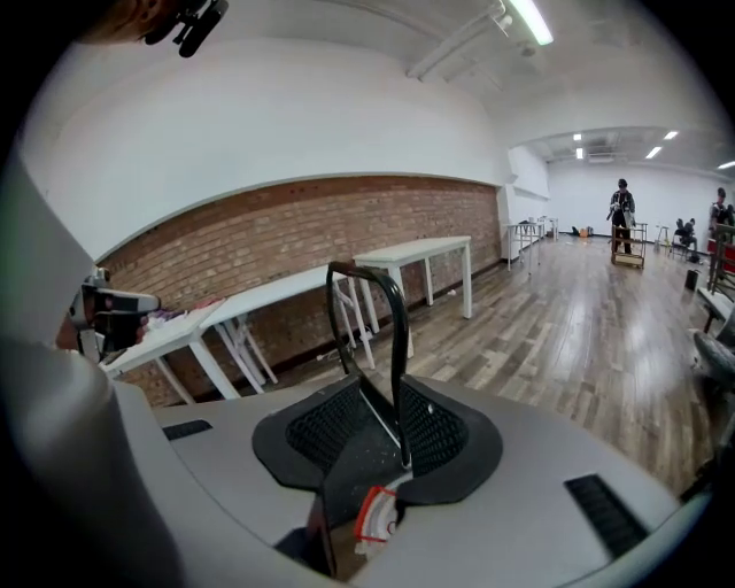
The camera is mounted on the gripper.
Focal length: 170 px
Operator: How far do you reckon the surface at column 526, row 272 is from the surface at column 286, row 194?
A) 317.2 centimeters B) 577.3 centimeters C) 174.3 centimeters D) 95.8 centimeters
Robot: A) 317.2 centimeters
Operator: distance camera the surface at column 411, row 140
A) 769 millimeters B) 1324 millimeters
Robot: B) 1324 millimeters
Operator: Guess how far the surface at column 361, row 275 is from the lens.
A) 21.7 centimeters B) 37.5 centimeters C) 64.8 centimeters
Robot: B) 37.5 centimeters
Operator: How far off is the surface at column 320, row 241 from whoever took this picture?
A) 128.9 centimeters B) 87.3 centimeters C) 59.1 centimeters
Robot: A) 128.9 centimeters
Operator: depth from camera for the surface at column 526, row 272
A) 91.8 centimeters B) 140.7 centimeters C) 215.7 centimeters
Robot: C) 215.7 centimeters
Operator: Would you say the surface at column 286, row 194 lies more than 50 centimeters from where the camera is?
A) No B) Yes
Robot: B) Yes
